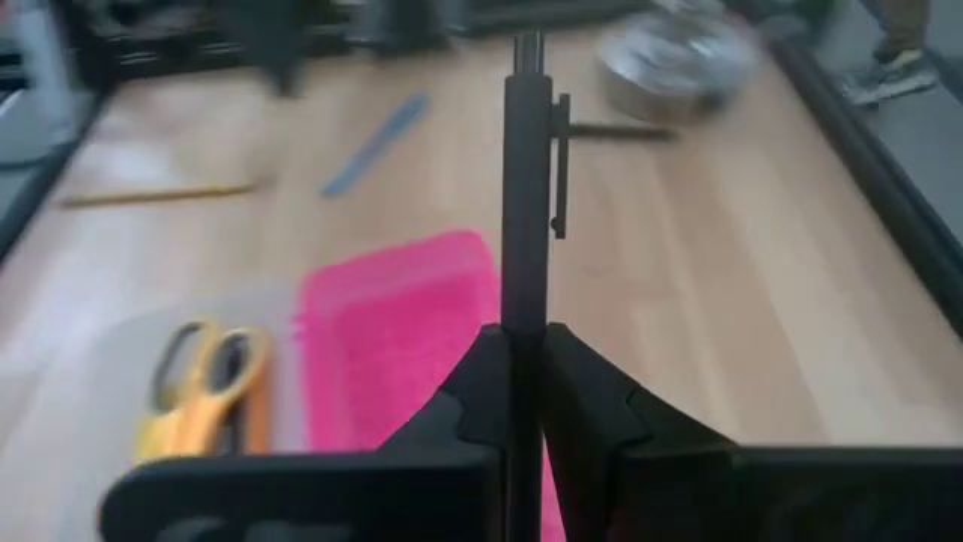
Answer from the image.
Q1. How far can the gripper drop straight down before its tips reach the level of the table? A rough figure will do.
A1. About 197 millimeters.

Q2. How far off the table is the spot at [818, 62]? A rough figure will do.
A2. About 17 millimeters.

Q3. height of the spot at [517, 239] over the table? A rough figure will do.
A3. About 218 millimeters.

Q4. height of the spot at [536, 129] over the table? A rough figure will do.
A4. About 232 millimeters.

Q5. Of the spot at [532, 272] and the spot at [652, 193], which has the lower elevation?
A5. The spot at [652, 193].

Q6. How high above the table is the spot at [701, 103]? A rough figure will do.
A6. About 17 millimeters.

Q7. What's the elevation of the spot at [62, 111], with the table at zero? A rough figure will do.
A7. About 21 millimeters.

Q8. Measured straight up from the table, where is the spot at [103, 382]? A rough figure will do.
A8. About 0 millimeters.

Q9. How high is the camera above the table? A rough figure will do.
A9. About 298 millimeters.

